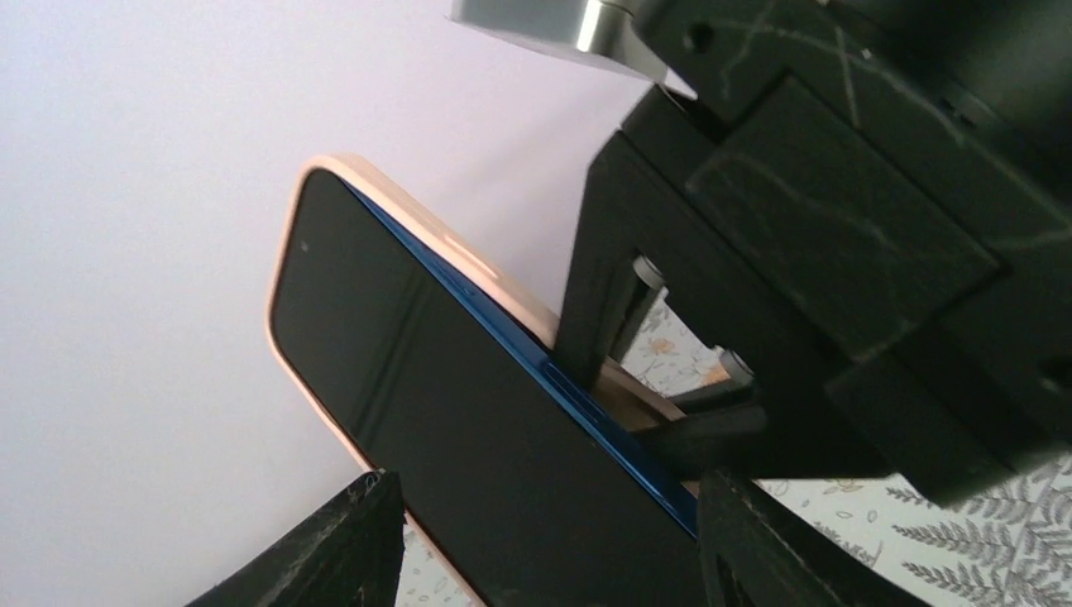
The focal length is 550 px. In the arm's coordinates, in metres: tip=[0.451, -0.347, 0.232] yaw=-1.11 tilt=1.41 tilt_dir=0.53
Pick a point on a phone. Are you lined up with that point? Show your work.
Phone: pixel (553, 515)
Spot straight below the gripper: (611, 589)
Gap right in the image: about -0.009 m
Gap up in the image: about 0.015 m
Image right, in the arm's axes = (cos(yaw), sin(yaw)) = (cos(-1.11), sin(-1.11)) = (0.445, -0.896)
Image up, in the arm's axes = (-sin(yaw), cos(yaw)) = (0.896, 0.445)
Move = gap right * image right + gap up * image up = -0.009 * (0.445, -0.896) + 0.015 * (0.896, 0.445) = (0.009, 0.015) m
Target = tip + move = (0.451, -0.347) + (0.009, 0.015) = (0.460, -0.332) m
Length of the move = sqrt(0.009^2 + 0.015^2) = 0.017 m
Lined up (within 0.02 m)? 0.017 < 0.02, so yes
